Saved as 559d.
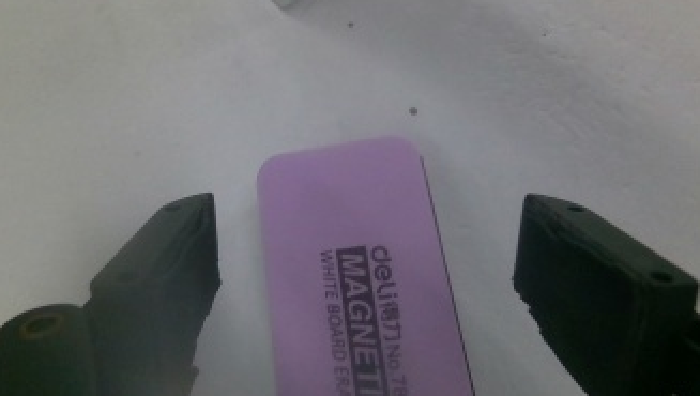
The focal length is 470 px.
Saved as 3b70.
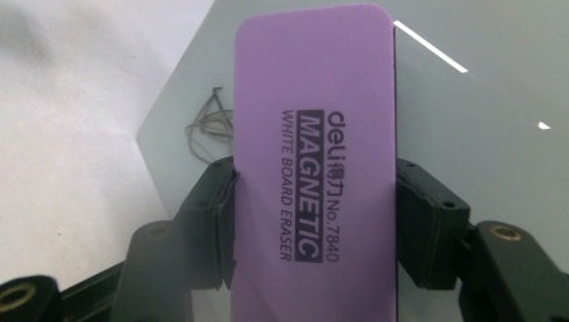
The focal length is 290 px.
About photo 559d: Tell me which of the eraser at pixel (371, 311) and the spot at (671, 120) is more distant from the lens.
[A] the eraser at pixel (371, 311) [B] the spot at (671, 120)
B
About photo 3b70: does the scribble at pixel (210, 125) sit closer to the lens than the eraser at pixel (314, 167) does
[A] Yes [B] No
B
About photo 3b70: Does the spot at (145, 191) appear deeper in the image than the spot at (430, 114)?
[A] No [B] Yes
B
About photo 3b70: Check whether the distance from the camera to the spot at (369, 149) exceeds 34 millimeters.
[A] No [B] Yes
B
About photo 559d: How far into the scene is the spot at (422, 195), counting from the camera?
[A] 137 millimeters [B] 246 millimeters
A
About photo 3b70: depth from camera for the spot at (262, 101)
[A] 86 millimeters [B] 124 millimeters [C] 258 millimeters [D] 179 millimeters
A
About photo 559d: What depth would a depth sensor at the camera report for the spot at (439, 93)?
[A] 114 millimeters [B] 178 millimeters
B
